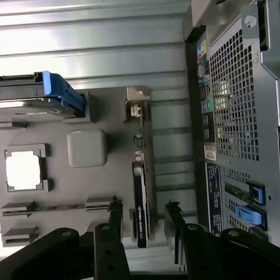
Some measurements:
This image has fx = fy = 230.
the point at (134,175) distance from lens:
24.2 centimetres
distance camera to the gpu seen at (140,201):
24.1 centimetres
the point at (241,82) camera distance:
20.1 centimetres
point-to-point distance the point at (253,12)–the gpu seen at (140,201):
19.2 centimetres
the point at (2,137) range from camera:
30.4 centimetres
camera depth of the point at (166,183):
32.4 centimetres
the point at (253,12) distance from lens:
17.0 centimetres
